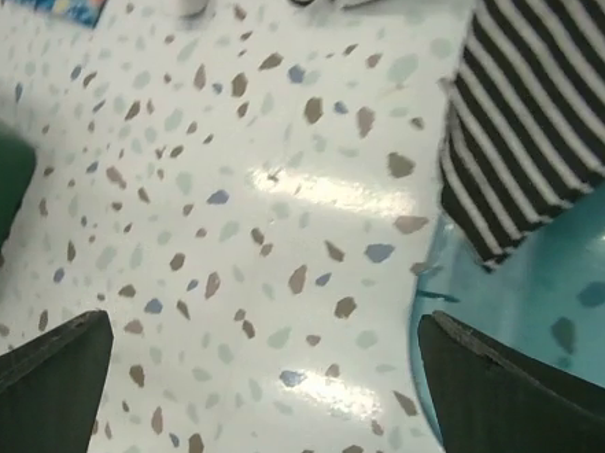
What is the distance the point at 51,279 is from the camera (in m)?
0.49

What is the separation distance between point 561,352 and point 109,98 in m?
0.41

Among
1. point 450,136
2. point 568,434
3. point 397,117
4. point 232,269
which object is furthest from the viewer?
point 232,269

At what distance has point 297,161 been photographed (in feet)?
1.27

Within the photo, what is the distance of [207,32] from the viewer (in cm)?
44.5

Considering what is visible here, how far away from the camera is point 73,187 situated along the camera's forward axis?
19.39 inches

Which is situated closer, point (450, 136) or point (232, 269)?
point (450, 136)

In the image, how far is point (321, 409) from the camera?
34.9 centimetres

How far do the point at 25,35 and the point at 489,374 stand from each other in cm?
61.4

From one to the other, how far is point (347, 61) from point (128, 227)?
0.736ft

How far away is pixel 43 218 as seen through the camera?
0.51 metres

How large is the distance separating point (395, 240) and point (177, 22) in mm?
273

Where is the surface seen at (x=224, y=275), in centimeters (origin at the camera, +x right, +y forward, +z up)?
(-5.9, 40.1, -3.7)

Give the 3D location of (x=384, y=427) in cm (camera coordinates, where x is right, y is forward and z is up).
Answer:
(5.0, 32.9, -12.4)

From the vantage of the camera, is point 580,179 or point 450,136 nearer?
point 580,179

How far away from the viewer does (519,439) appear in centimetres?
9.2

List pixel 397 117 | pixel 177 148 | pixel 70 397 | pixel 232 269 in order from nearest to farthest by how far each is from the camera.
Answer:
pixel 70 397 → pixel 397 117 → pixel 232 269 → pixel 177 148

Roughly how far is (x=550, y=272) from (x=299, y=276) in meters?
0.15

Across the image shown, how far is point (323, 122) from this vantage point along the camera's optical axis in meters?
0.38

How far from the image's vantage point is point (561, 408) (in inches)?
3.25

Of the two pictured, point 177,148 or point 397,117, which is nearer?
point 397,117

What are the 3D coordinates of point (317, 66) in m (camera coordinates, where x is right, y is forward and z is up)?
(0.010, 0.393, 0.114)
